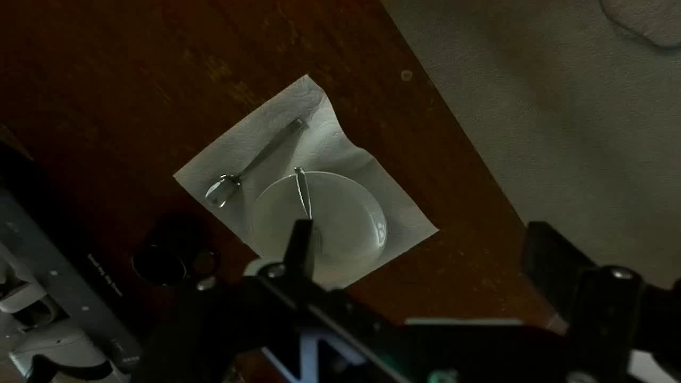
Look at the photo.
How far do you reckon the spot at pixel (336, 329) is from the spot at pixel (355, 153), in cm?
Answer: Estimated: 49.1 cm.
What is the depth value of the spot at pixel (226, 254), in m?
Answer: I'd estimate 0.694 m.
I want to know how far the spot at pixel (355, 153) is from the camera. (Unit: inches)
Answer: About 22.4 in from the camera.
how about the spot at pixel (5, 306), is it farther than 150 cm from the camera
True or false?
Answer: False
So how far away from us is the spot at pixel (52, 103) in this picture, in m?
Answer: Roughly 0.568 m.
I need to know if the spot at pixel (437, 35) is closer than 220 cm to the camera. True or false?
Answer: True
